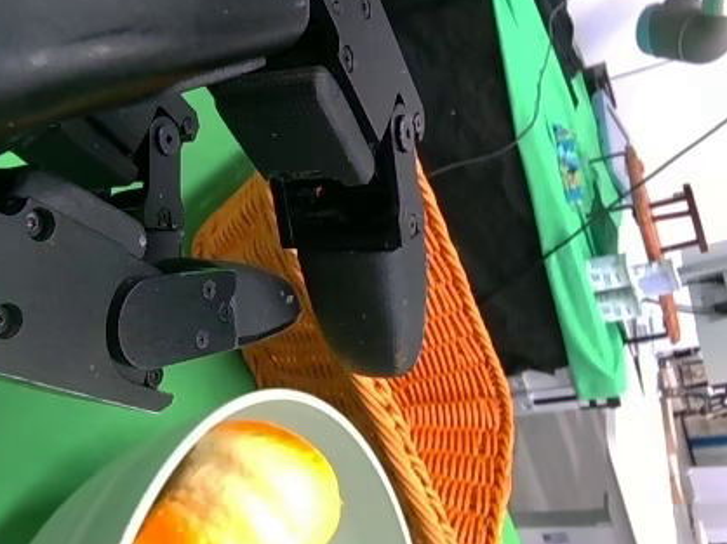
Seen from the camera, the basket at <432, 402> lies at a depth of 54.3 cm.
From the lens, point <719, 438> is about 491.2 cm away.
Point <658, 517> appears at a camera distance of 153.0 cm.
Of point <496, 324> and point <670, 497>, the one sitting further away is point <670, 497>.
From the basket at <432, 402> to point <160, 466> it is 36.5 cm.
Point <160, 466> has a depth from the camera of 19.9 cm.
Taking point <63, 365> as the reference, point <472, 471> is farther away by 41.6 cm.
